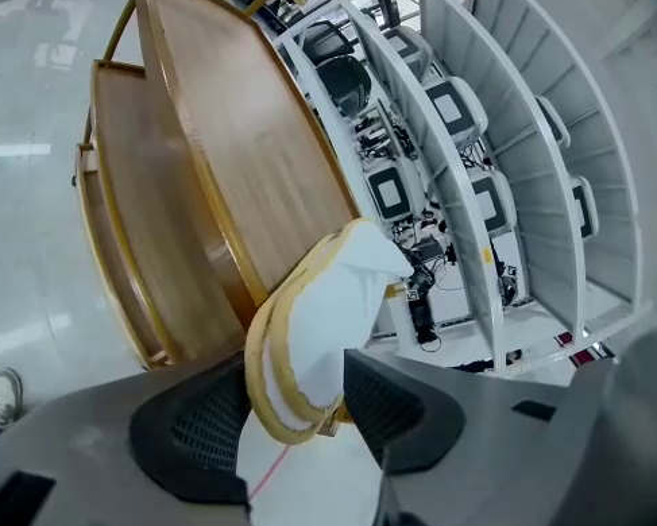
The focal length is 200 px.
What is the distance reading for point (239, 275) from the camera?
0.102m

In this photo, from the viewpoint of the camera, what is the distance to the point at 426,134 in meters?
0.907

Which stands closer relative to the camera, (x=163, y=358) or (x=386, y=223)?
(x=163, y=358)

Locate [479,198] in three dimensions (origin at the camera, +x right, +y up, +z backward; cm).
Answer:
(67.8, 27.4, -79.7)

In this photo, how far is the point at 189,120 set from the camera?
10.2 cm

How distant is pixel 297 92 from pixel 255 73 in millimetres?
112

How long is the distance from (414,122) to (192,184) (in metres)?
1.283

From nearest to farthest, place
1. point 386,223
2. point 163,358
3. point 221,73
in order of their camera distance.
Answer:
point 221,73
point 163,358
point 386,223

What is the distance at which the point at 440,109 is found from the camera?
0.692 metres

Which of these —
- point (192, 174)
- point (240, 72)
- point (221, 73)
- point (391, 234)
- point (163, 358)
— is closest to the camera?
point (192, 174)

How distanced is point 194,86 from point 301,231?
0.165m

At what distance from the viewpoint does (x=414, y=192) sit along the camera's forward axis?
916 mm

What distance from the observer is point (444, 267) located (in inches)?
51.07

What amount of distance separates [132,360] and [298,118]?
0.623 meters

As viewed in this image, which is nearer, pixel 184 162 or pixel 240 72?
pixel 184 162

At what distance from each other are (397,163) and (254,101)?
838 millimetres

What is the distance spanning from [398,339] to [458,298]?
696mm

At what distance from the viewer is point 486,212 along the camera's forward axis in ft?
2.634

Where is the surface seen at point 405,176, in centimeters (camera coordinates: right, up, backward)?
(36.3, 39.7, -88.8)

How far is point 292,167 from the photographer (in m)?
0.220

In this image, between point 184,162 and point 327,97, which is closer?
point 184,162

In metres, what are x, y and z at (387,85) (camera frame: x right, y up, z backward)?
(0.406, 1.099, -1.023)

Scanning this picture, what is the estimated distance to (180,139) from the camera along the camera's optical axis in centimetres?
9.7
